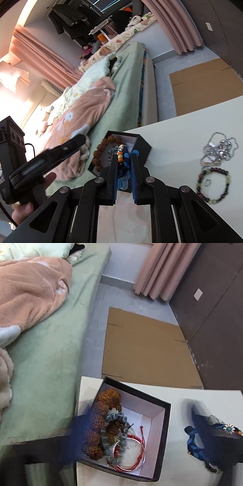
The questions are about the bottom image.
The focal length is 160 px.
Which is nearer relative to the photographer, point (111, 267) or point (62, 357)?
point (62, 357)

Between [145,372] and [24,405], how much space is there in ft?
2.548

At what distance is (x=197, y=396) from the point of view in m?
0.320

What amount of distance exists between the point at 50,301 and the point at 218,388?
97.5 centimetres

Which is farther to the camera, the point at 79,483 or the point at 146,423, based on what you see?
the point at 146,423

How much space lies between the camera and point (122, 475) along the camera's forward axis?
16.7cm

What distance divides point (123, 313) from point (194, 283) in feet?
2.409

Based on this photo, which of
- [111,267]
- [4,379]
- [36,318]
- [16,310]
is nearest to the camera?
[4,379]

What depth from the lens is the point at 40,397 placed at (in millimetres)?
225

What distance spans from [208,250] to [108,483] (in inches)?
65.49

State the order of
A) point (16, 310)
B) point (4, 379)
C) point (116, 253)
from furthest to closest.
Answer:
point (116, 253)
point (16, 310)
point (4, 379)

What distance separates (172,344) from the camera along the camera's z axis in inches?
46.56

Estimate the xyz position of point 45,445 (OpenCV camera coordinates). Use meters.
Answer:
(-0.043, 0.044, 0.070)

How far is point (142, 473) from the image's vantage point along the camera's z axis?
0.180 metres

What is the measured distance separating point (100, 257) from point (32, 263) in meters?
0.602

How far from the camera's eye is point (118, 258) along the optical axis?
130.6cm

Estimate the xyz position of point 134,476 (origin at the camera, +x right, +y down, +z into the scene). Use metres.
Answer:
(0.010, 0.124, 0.142)

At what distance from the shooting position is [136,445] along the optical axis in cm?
21.6

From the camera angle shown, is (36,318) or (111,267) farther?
(111,267)

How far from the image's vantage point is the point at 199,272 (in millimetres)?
1143

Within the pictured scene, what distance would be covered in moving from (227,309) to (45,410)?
110.0 cm

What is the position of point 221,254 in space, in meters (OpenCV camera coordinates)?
(0.771, -0.892, 0.842)

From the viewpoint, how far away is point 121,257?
130.2 centimetres
